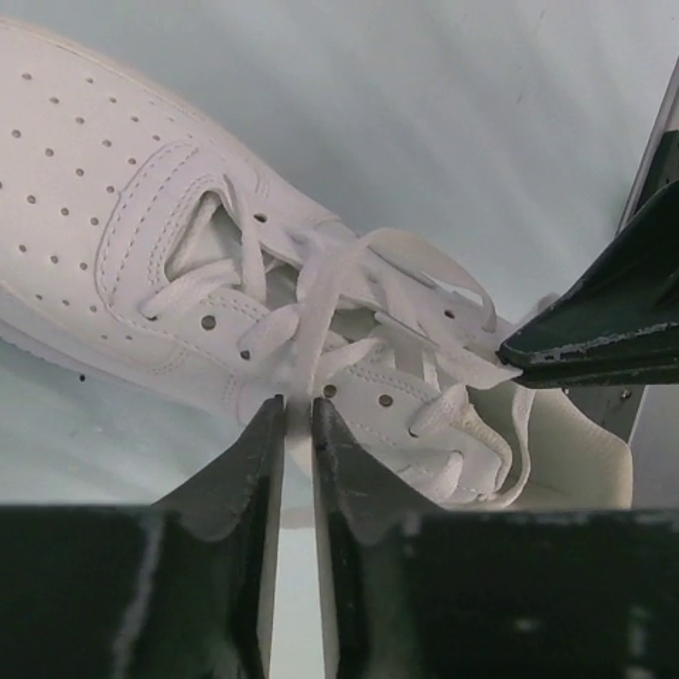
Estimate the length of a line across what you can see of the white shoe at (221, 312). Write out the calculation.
Physical size ≈ 7.7 cm
Opposite edges: (175, 398), (290, 187)
Size in the image = √((290 - 175)² + (398 - 187)²) = 240 px
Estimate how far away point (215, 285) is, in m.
0.14
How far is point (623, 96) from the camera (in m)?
0.43
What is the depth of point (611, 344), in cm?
14.2
